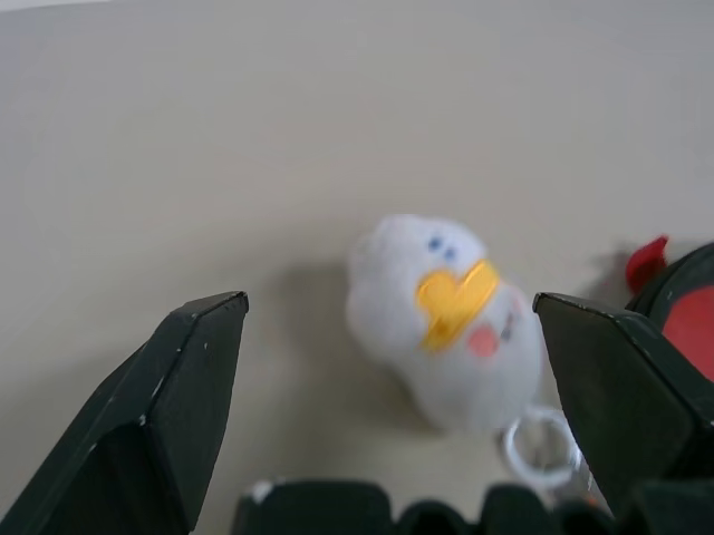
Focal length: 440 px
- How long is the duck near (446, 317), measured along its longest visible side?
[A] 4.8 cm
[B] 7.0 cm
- [B] 7.0 cm
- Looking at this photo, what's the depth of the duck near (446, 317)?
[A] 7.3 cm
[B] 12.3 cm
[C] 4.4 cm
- [B] 12.3 cm
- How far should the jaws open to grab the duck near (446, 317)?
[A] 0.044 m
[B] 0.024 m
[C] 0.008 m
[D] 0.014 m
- [A] 0.044 m
